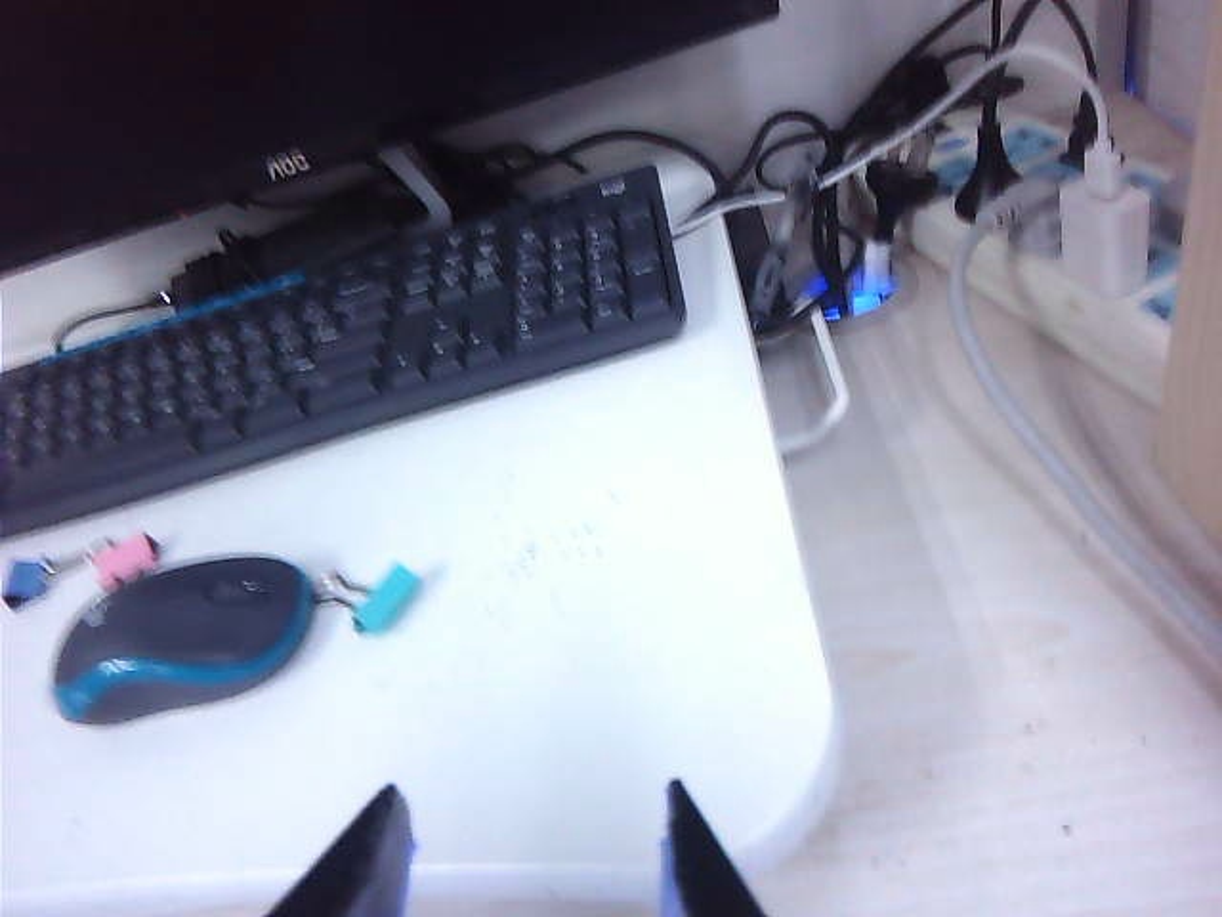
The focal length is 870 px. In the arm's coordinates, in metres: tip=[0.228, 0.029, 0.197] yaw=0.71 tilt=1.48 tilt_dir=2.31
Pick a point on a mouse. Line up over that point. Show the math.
Mouse: pixel (188, 635)
Going straight down, the gripper lands: below the picture
Gap right in the picture ≈ -0.186 m
Gap up in the picture ≈ 0.150 m
Picture right, in the arm's axes = (cos(yaw), sin(yaw)) = (cos(0.71), sin(0.71)) = (0.758, 0.652)
Picture up, in the arm's axes = (-sin(yaw), cos(yaw)) = (-0.652, 0.758)
Move = gap right × picture right + gap up × picture up = -0.186 × (0.758, 0.652) + 0.150 × (-0.652, 0.758) = (-0.239, -0.008) m
New position = tip + move = (0.228, 0.029) + (-0.239, -0.008) = (-0.011, 0.021) m
Distance to move = √((-0.239)² + (-0.008)²) = 0.239 m
Lined up to begin with (within 0.02 m)? 0.239 ≥ 0.02, so no
